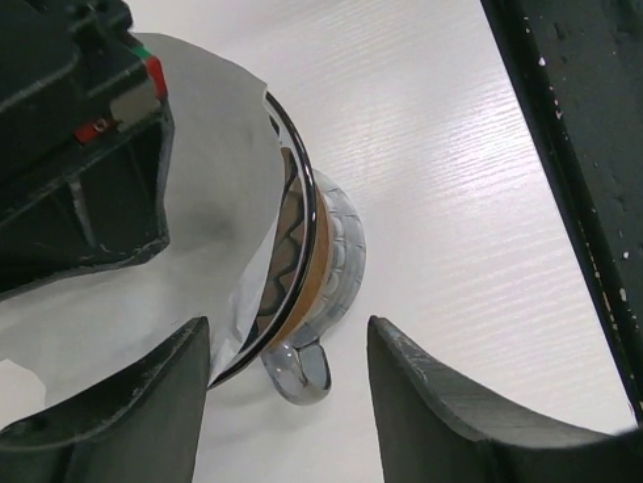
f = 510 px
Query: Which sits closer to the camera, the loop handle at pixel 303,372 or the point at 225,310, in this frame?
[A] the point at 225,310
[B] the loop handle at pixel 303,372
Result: [A] the point at 225,310
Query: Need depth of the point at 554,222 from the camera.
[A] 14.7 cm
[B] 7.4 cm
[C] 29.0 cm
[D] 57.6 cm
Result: [C] 29.0 cm
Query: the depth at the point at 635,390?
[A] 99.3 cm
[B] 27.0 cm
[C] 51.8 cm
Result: [B] 27.0 cm
